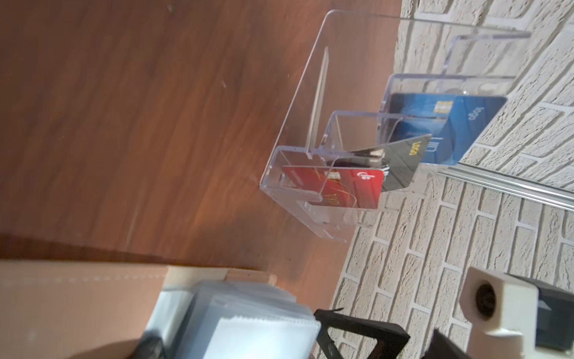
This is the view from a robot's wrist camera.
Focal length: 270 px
depth from camera for the spot at <100, 278>
Give it in mm.
Answer:
Somewhere near 69 mm.
distance from camera to the spot at <67, 149>? Give it in mm.
Answer:
The camera is 56 mm from the spot at <67, 149>.
Seen from the camera, which is farther off, the spot at <42, 230> or the spot at <394, 302>?
Answer:
Farther: the spot at <394, 302>
how far apart the spot at <394, 302> and the spot at <149, 143>
Give it in mm.
Answer:
The distance is about 752 mm.
In this picture, how far from the camera is the spot at <119, 223>? Give it in mm.
Answer:
Estimated at 70 mm.
Checking: how far is the spot at <462, 270> from my camera right now? Give it in mm.
Answer:
Roughly 665 mm.
